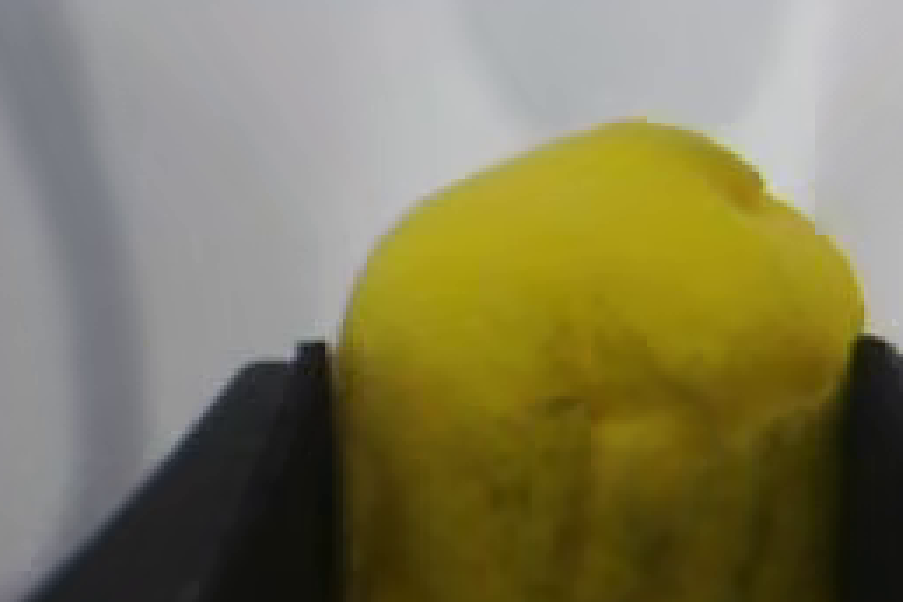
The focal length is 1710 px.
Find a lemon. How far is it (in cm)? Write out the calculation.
Location: (596, 344)
Edges: (344, 556), (829, 596)
Apparent span = sqrt((829 - 344)**2 + (596 - 556)**2) = 487 px
True span ~ 3.2 cm
Distance from the camera = focal length * true span / apparent span = 1710 * 3.2 / 487 = 11.2 cm
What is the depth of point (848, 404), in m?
0.114
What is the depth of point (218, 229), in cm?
23.0
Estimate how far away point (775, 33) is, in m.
0.219
